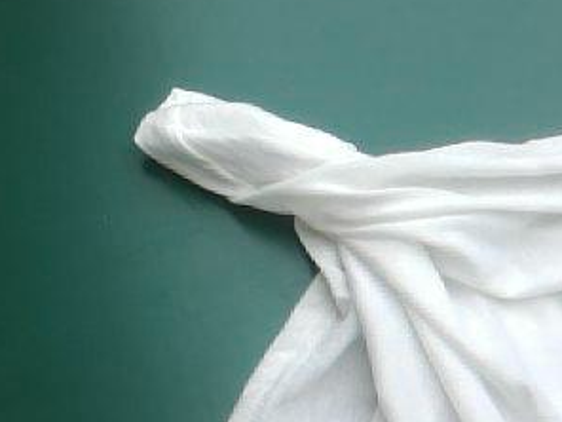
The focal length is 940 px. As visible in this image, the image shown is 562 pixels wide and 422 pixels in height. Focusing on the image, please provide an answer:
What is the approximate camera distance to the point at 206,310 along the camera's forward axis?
0.443 meters

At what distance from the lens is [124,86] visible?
0.506m

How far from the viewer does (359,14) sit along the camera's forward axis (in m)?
0.521

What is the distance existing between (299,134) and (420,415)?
0.143 meters

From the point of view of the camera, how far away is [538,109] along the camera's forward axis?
48.6cm

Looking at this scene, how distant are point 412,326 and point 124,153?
6.77 inches

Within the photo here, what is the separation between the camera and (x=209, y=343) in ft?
1.426

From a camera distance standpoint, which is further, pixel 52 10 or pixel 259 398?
pixel 52 10

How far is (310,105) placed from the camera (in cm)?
49.5

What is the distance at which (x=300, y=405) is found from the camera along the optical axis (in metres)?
0.419

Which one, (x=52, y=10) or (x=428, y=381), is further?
(x=52, y=10)

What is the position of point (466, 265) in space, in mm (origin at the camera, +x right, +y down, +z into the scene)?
(86, 26, 447)

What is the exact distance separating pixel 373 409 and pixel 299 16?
8.79 inches

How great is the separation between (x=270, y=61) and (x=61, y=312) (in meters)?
0.175

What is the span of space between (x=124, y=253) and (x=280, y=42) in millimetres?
146

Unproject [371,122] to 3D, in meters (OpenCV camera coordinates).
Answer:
(0.045, -0.045, 0.488)

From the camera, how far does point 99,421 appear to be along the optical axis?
41.9 centimetres

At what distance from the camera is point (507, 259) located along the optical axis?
447 millimetres

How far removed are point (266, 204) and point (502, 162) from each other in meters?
0.113

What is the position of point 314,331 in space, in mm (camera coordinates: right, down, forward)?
(15, 56, 435)
